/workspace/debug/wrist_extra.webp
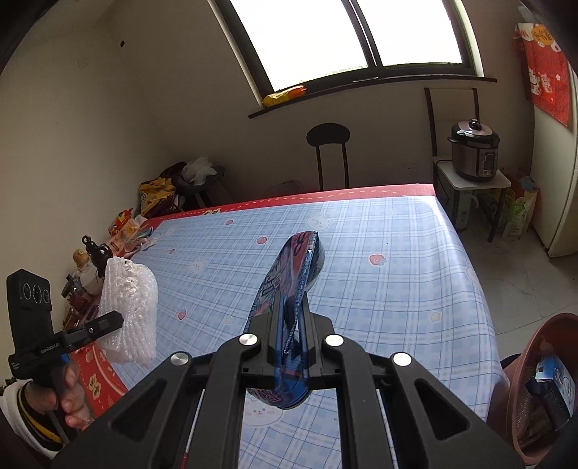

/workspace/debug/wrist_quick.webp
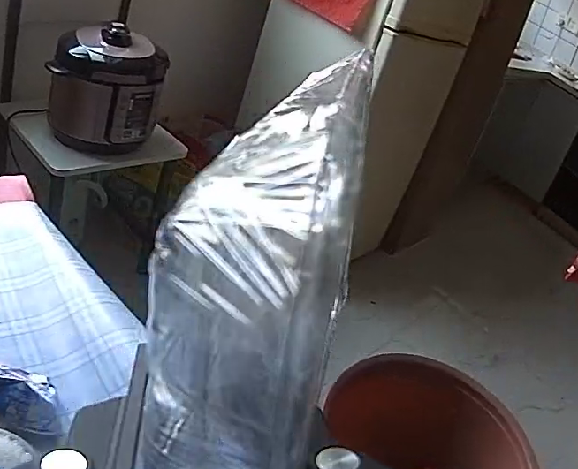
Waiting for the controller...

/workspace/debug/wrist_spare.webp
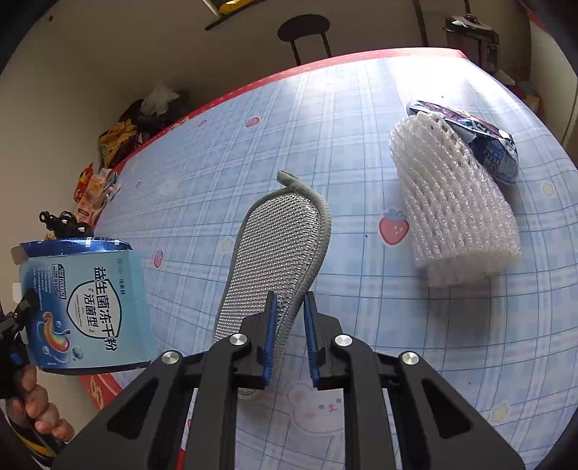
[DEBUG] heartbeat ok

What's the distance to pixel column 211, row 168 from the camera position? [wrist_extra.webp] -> 133.0 centimetres
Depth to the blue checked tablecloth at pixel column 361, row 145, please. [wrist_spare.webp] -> 20.7 centimetres
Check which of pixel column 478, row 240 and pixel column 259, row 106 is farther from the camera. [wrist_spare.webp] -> pixel column 259, row 106
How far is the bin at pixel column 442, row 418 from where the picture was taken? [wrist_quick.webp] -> 58.8 centimetres
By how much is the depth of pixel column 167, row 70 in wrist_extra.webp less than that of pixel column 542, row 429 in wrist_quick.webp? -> 59.7 centimetres
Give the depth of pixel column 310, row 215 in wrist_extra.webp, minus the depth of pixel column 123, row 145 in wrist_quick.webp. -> -71.1 centimetres
